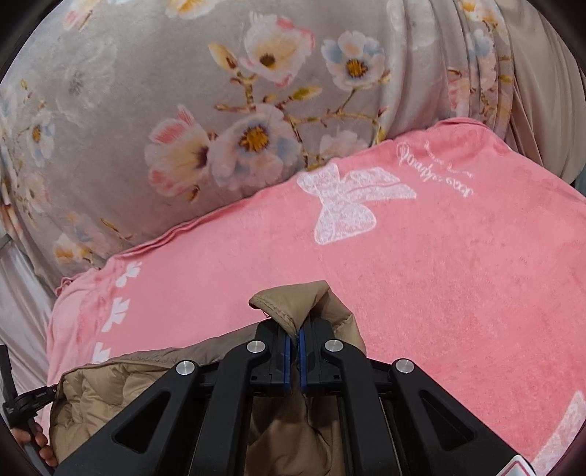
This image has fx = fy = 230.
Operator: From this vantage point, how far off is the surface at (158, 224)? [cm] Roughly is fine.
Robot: 54 cm.
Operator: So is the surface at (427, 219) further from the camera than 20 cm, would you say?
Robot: Yes.
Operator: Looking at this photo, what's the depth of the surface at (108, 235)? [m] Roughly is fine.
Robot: 0.51 m.
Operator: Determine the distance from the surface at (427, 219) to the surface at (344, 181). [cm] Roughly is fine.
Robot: 22 cm.
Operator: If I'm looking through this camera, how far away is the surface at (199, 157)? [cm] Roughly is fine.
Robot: 44 cm.
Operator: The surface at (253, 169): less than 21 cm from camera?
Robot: No.
